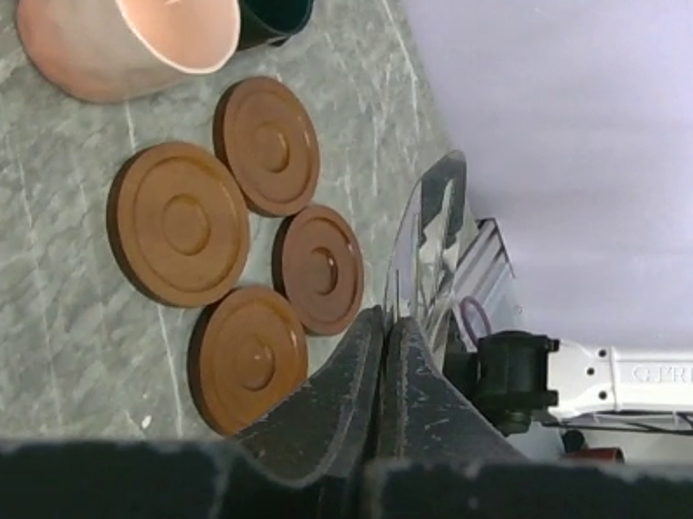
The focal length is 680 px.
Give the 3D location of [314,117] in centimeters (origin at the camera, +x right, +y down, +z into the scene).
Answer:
(-2.7, -12.5, 60.2)

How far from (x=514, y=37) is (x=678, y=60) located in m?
0.179

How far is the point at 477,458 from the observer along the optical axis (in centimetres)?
7.3

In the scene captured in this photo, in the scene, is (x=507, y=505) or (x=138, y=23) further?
(x=138, y=23)

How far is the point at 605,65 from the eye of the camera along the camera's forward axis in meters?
0.721

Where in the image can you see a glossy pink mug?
(126, 7)

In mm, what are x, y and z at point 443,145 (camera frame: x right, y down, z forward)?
(115, -135, 799)

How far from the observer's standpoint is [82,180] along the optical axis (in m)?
0.414

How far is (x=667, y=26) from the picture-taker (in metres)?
0.673

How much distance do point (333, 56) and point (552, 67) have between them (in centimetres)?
27.2

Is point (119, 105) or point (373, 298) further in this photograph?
point (373, 298)

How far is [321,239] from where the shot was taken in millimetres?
575

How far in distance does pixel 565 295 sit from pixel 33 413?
686mm

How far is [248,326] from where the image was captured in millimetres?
496

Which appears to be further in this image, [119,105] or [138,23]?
[119,105]

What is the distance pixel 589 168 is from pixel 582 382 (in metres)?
0.323

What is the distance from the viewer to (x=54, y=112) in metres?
0.405

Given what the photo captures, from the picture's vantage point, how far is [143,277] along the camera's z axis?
43.0 centimetres
